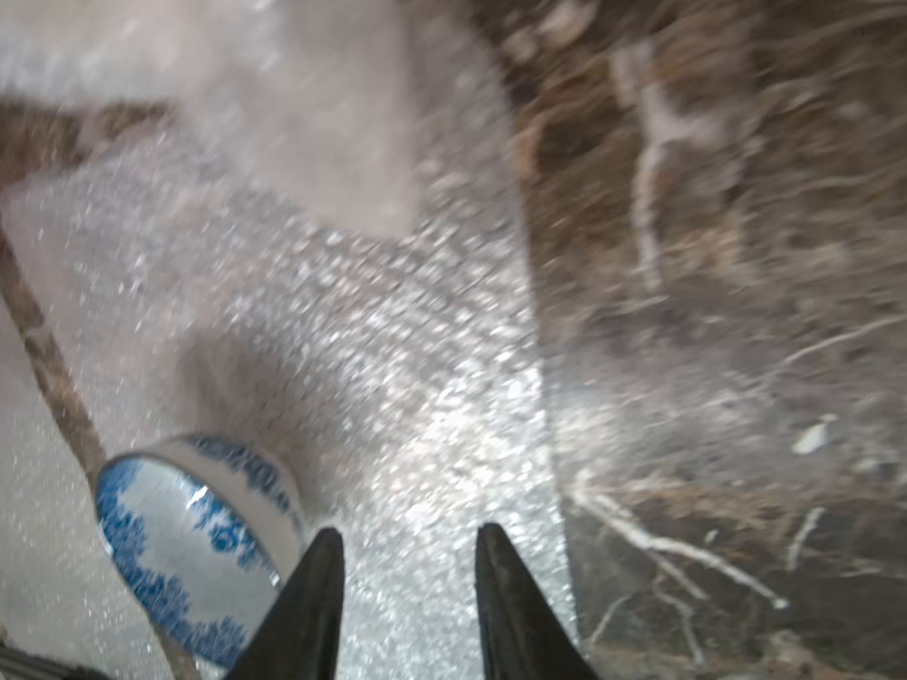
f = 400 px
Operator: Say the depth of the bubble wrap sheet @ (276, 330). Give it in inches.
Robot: The camera sees the bubble wrap sheet @ (276, 330) at a depth of 7.8 inches.
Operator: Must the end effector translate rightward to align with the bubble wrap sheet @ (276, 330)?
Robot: No.
